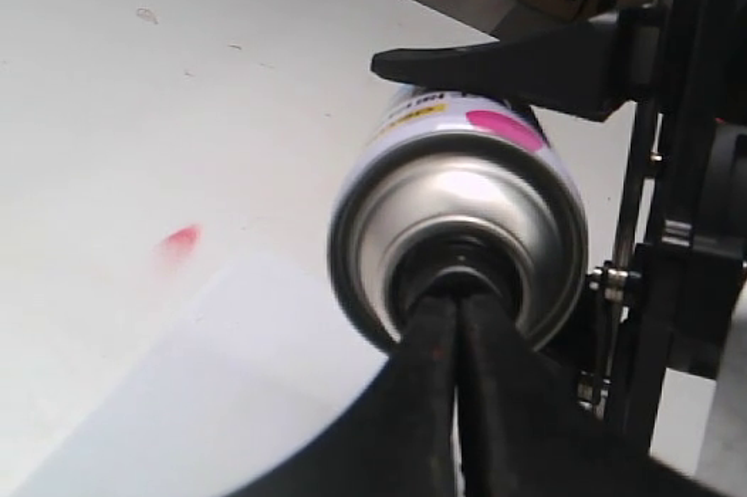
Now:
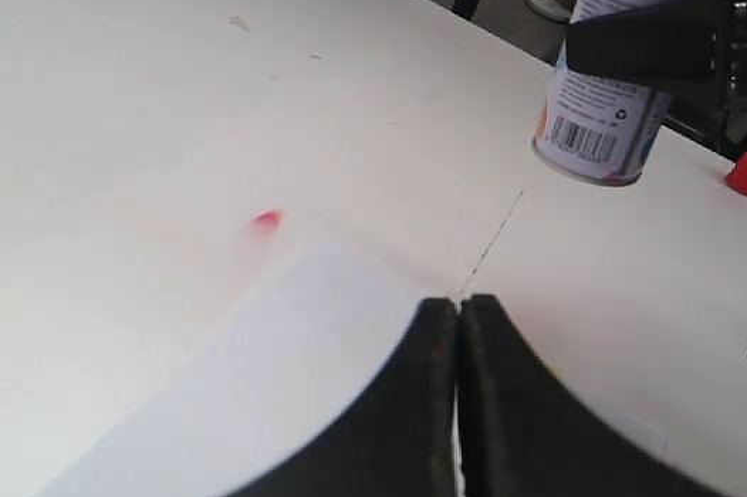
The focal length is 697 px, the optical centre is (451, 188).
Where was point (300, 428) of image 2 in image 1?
[221, 482]
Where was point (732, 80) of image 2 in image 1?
moved
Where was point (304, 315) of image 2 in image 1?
[225, 347]
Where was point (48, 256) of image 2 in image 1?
out of view
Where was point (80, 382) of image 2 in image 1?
out of view
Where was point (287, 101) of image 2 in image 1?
[203, 100]
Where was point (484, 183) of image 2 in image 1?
hidden
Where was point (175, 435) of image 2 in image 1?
out of view
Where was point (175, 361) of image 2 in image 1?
[69, 418]
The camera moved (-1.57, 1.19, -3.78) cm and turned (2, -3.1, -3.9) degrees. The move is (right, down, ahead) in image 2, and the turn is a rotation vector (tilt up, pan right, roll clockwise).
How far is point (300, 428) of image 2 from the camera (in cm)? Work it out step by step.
In image 1: (221, 482)
Lens distortion: small
With the camera's turn undone = (221, 482) rotated by (-2, 3.1, 3.9) degrees = (239, 491)
Disparity in y = 491 - 428 = 63 px
Pixels from centre = 491 - 188 = 303 px
Depth = (focal length * move down - pixels from centre * move ahead) / disparity = (697 * 1.19 - 303 * (-3.78)) / 63 = (829.43 - (-1145.34)) / 63 = 1974.77 / 63 = 31.3 cm
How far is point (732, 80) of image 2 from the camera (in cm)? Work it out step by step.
In image 1: it moved, so can't triangulate
Depth ≈ 23.8 cm
